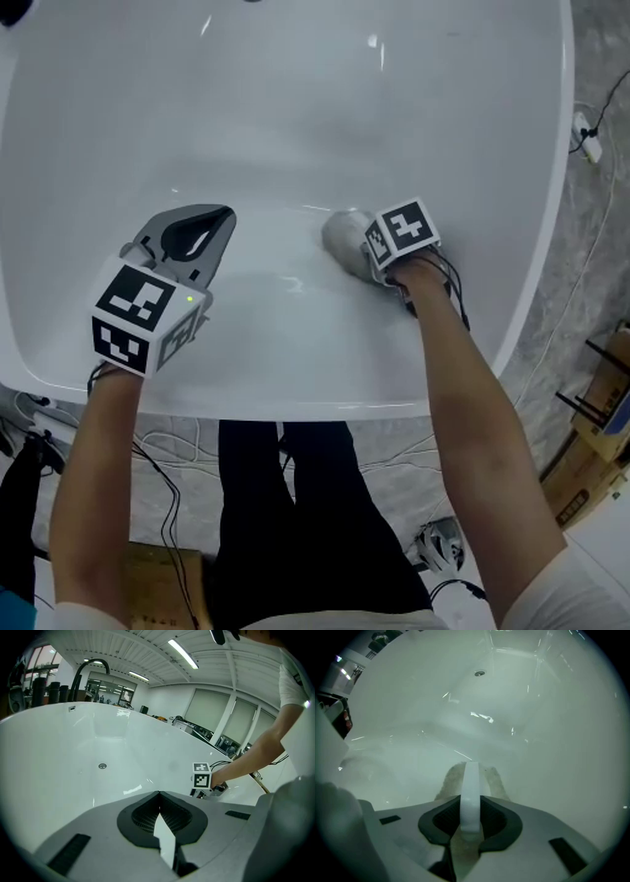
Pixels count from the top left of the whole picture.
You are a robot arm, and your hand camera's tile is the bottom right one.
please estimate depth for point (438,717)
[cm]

34.1 cm

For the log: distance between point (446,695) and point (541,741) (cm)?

53.7 cm

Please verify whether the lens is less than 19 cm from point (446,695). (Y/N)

N

